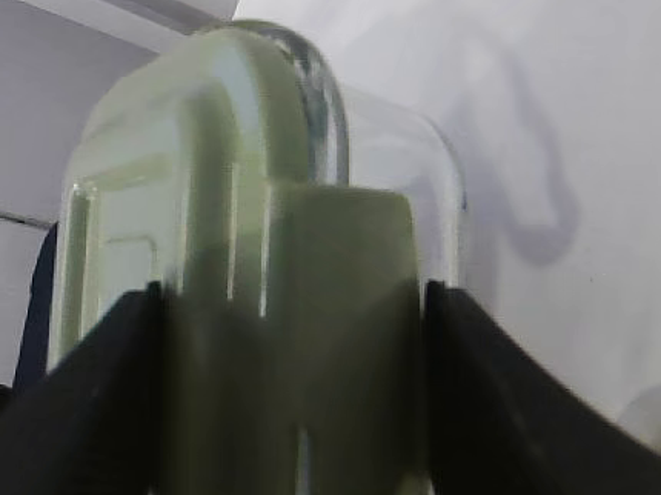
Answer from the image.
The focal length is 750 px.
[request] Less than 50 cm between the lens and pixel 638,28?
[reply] Yes.
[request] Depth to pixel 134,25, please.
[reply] 122.3 cm.
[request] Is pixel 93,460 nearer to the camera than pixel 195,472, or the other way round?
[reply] Pixel 93,460.
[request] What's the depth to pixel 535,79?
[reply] 45.4 cm.
